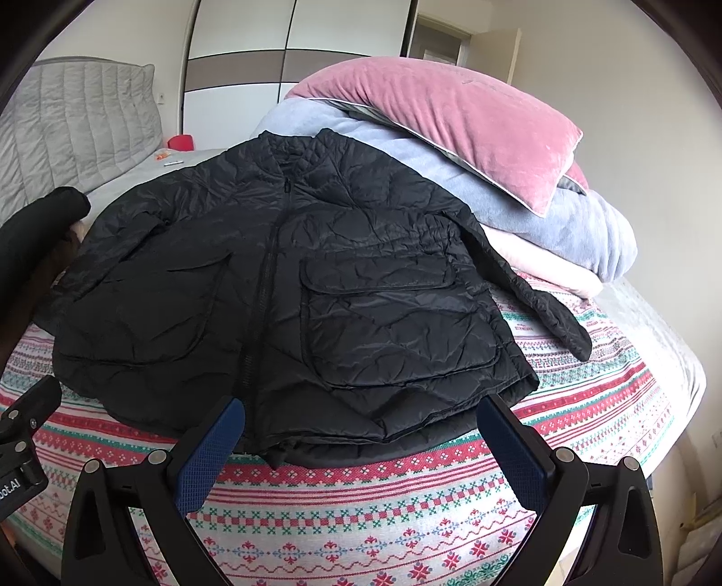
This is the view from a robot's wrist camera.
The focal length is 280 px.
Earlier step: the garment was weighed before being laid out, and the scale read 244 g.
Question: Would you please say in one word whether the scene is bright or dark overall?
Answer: Bright

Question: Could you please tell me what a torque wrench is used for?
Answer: Tightening fasteners to a set torque

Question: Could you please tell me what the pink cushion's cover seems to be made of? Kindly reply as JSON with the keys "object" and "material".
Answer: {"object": "pink cushion cover", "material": "velvet-like fabric"}

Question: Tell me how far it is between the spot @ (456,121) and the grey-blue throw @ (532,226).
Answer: 241 mm

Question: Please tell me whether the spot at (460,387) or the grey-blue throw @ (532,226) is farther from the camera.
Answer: the grey-blue throw @ (532,226)

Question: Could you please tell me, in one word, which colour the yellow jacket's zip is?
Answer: Black

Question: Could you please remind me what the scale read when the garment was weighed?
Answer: The scale read 244 g.

